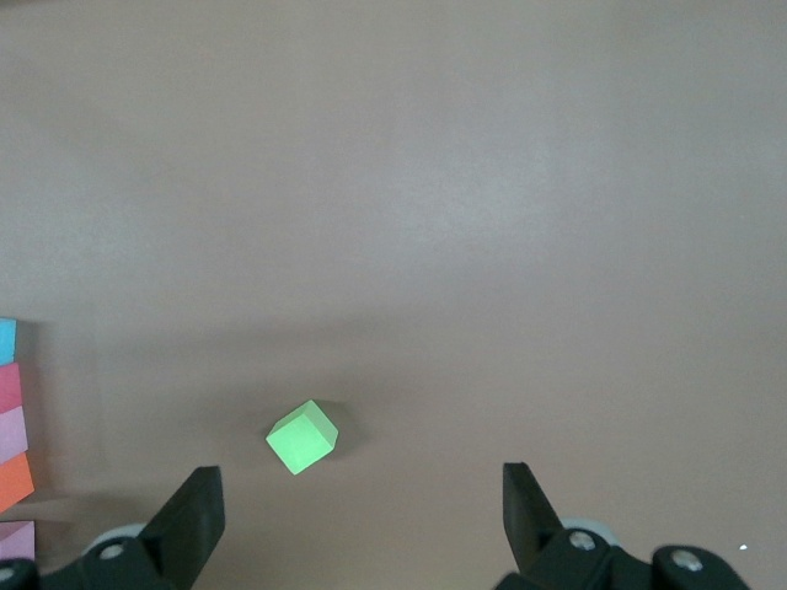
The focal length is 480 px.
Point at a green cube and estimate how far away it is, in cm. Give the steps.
Position in the image: (304, 435)
Endpoints: (280, 456), (326, 418)
Size in the image = √((326 - 280)² + (456 - 418)²) = 60 px
True size ≈ 7.3 cm
Distance = focal length · true size / size in the image = 480 · 7.3 / 60 = 58.4 cm
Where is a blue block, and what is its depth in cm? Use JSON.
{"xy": [6, 325], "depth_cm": 61.7}
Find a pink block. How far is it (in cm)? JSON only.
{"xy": [20, 540], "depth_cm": 63.8}
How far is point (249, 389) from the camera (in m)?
0.639
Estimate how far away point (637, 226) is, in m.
0.616
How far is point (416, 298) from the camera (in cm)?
62.7
